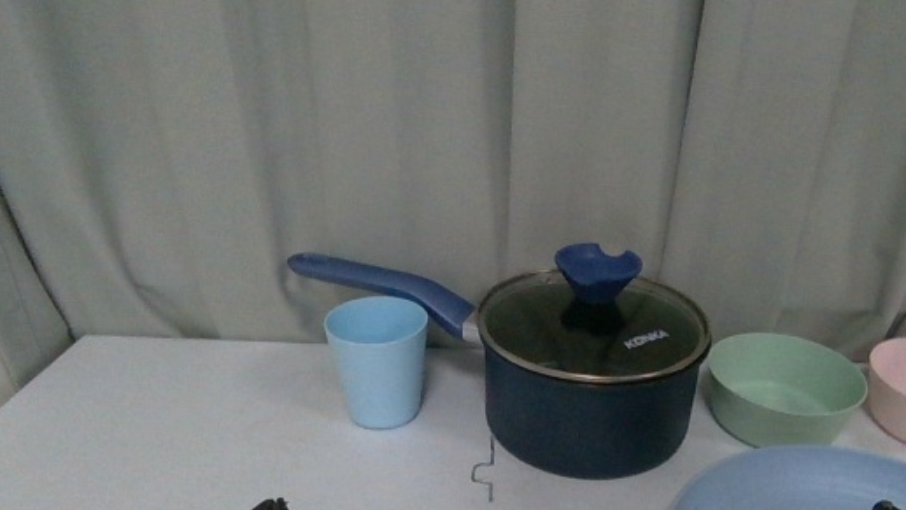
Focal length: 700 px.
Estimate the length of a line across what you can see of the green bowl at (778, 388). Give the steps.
Physical size ≈ 11.7 cm
Edges: (707, 389), (866, 389)
Size in pixels = 866 - 707 = 159 px
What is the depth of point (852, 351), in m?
0.622
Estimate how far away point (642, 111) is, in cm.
50.5
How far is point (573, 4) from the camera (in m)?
0.463
